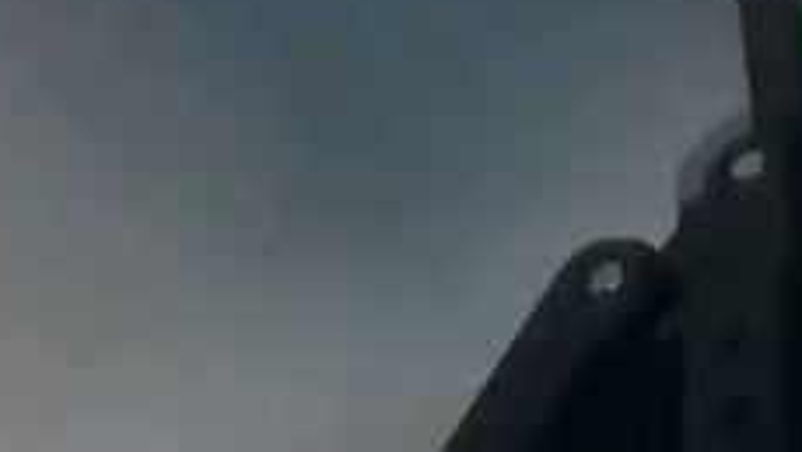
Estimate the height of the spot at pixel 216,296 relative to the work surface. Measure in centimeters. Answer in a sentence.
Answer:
Its height is 0.0 cm.
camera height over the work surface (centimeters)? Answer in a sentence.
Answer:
The camera is at 49.8 cm.
